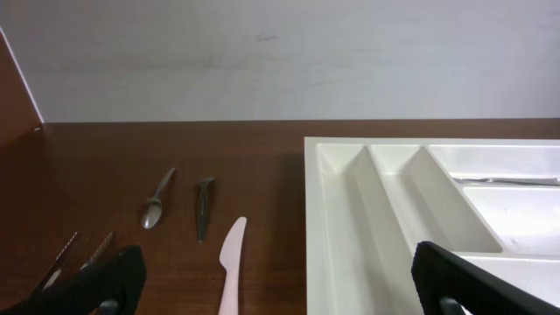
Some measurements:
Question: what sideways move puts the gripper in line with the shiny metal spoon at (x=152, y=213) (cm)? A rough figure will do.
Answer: Should be 16 cm to the left.

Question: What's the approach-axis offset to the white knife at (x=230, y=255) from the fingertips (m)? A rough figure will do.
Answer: Roughly 0.16 m.

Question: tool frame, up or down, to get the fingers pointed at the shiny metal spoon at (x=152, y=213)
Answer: Move the gripper down.

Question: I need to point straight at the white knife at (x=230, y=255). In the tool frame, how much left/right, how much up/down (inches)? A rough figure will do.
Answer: Move the gripper 2 in to the left and 6 in down.

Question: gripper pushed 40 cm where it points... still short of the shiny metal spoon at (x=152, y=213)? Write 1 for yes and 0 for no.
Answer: 0

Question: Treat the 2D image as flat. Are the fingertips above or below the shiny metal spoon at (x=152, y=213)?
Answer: The fingertips appear below the shiny metal spoon at (x=152, y=213) in the 2D image.

